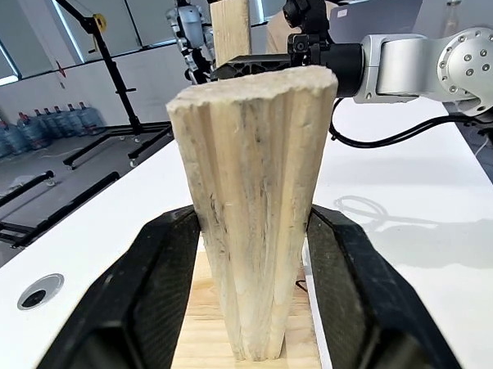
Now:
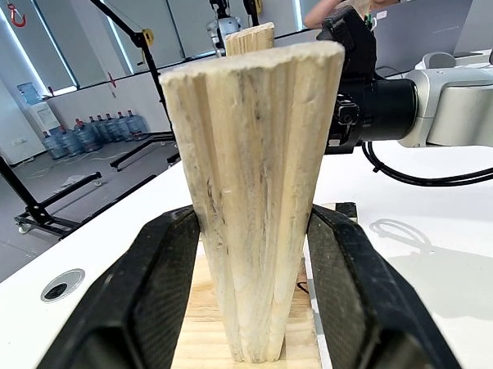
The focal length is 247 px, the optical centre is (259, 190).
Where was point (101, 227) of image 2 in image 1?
[73, 230]
